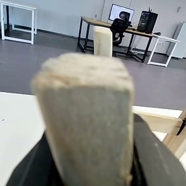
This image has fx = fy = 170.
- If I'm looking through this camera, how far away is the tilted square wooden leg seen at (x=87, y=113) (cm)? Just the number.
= 5.1
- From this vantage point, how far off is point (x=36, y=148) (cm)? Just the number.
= 6.1
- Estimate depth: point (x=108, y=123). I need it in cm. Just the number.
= 5.2
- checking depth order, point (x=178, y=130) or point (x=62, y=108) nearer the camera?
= point (x=62, y=108)
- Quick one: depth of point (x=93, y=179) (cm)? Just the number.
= 5.7
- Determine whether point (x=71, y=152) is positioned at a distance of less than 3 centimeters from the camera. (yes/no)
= No
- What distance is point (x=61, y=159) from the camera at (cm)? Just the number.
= 5.5
